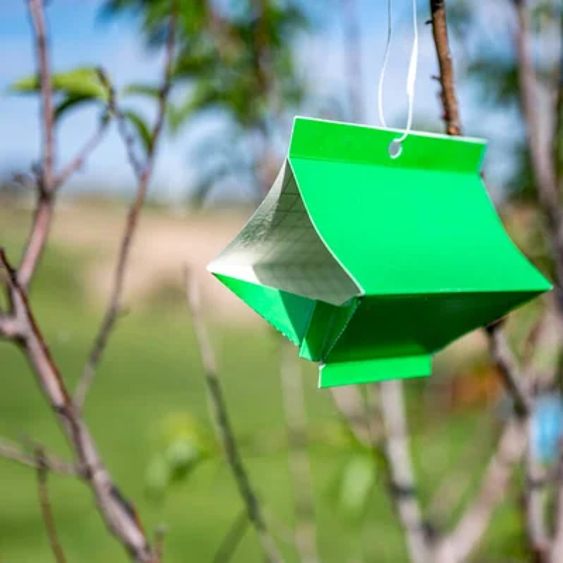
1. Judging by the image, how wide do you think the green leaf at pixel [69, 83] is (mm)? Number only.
16
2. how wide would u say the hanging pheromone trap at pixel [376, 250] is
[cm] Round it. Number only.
17
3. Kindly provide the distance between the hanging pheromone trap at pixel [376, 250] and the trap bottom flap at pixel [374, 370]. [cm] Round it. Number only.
8
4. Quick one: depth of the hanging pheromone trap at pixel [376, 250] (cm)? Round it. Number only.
60
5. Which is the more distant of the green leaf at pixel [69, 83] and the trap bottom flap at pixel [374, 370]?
green leaf
